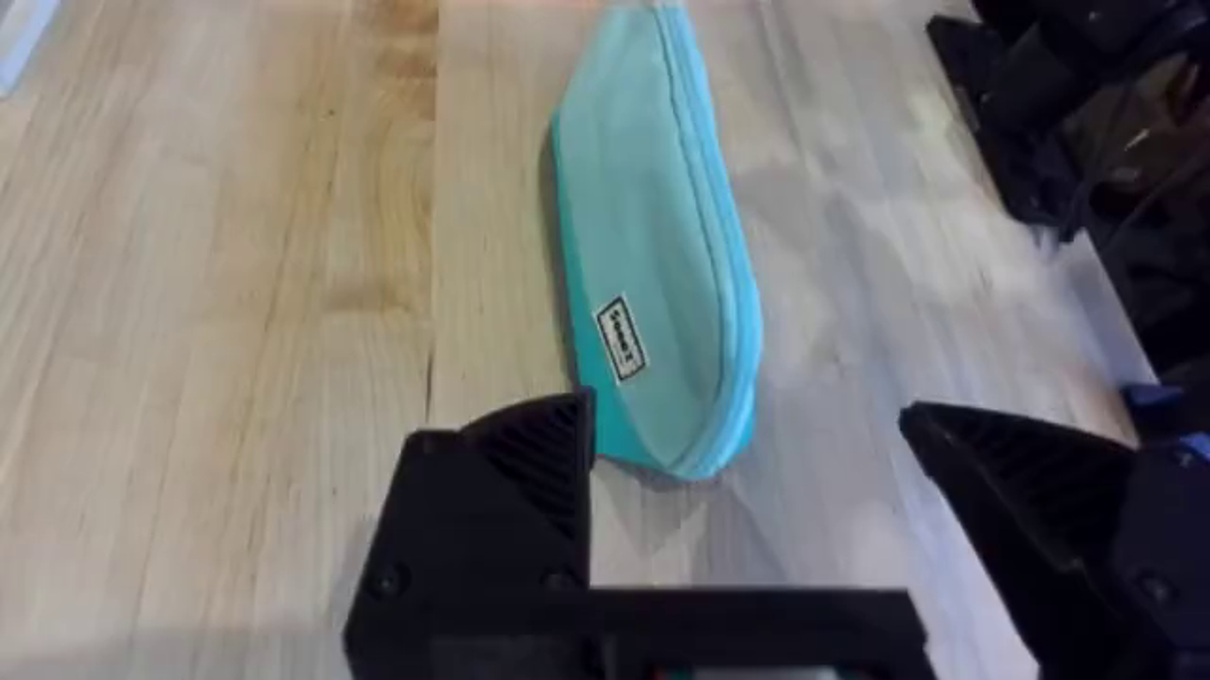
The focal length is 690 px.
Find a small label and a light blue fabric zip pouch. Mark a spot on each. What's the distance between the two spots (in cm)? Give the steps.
Small label: pixel (615, 322), depth ≈ 27.8 cm
Light blue fabric zip pouch: pixel (662, 284), depth ≈ 25.6 cm
Difference in the image plane ≈ 2.2 cm
Depth difference = 27.8 − 25.6 = 2.2 cm
Total distance = √(difference in the image plane² + depth difference²) = √(2.2² + 2.2²) = 3.1 cm
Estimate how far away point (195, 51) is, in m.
0.34
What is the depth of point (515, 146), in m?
0.37
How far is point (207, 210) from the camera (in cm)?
29.9
